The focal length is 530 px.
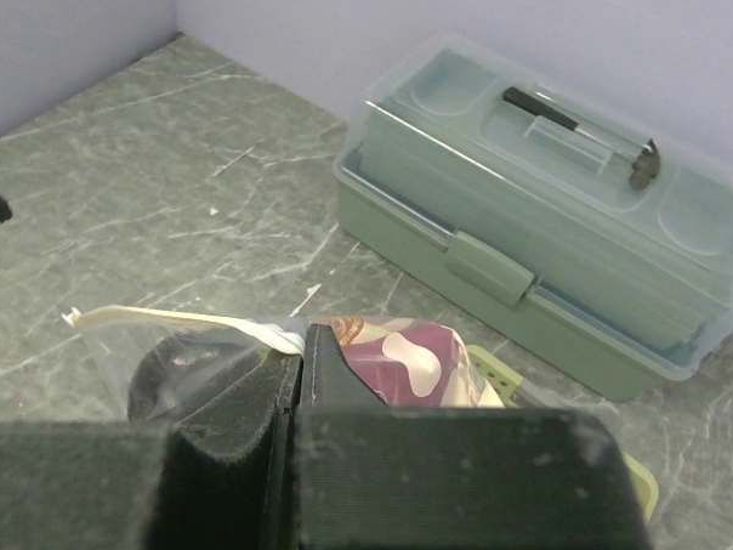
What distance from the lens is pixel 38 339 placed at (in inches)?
21.78

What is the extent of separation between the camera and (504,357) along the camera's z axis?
0.630 m

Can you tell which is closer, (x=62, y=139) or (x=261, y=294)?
(x=261, y=294)

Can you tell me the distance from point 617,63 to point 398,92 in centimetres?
23.5

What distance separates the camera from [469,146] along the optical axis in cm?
51.8

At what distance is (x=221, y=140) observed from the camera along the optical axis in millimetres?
766

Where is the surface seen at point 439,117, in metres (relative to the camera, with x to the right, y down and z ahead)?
(0.072, -0.158, 0.530)

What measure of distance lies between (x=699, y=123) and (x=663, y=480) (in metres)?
0.375

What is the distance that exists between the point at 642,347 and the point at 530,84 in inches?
11.66

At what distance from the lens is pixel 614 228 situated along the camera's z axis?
0.487m

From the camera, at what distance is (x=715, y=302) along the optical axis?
1.556ft

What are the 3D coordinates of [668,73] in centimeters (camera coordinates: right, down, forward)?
(30.5, -20.5, 54.9)

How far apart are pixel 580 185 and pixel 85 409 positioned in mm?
537

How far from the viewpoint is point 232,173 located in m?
0.733

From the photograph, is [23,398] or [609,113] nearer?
[23,398]

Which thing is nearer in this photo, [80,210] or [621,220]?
[621,220]

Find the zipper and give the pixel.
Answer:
(171, 321)

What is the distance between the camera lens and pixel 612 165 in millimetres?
524
